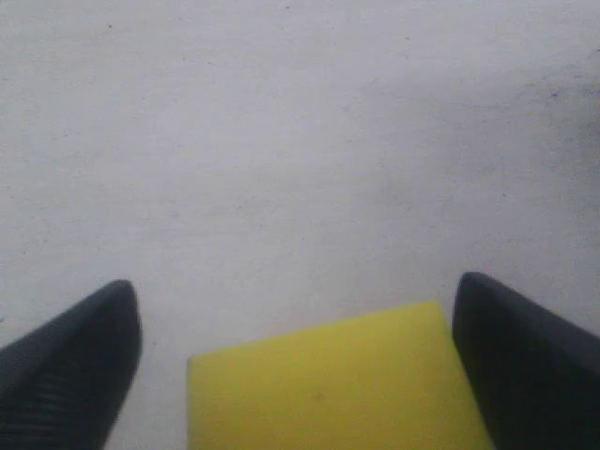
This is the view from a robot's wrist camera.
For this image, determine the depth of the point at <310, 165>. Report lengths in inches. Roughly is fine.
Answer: 9 in
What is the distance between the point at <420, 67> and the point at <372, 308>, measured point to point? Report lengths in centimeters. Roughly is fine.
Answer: 14 cm
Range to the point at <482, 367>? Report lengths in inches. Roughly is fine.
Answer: 4 in
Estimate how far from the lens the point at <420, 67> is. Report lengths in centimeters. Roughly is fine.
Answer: 25 cm
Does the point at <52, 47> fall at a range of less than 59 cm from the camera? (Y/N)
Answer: Y
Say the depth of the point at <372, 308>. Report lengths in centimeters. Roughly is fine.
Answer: 17 cm
